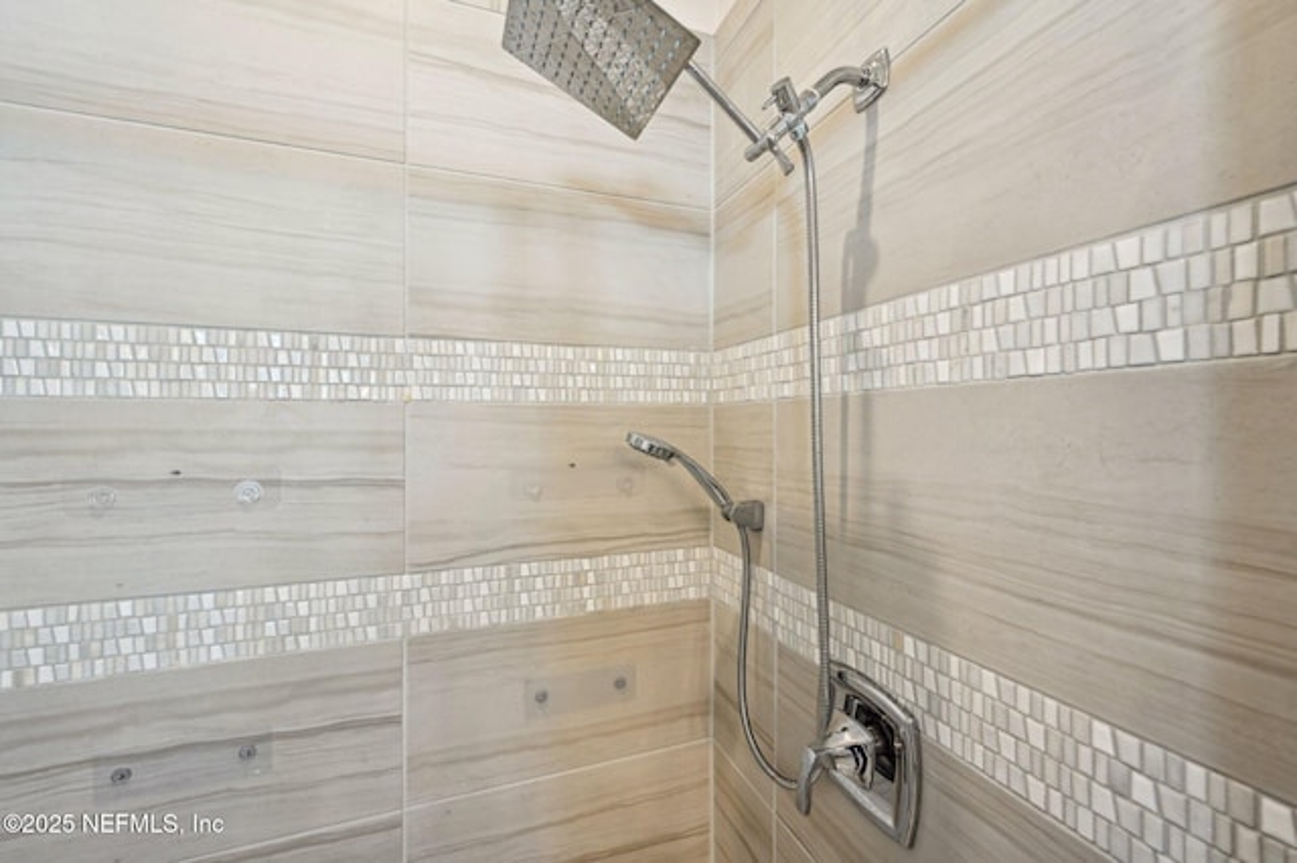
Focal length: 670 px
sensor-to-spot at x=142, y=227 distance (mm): 758
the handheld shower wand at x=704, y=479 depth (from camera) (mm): 908
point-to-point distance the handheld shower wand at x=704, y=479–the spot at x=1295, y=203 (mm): 628
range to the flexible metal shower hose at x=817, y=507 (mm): 732
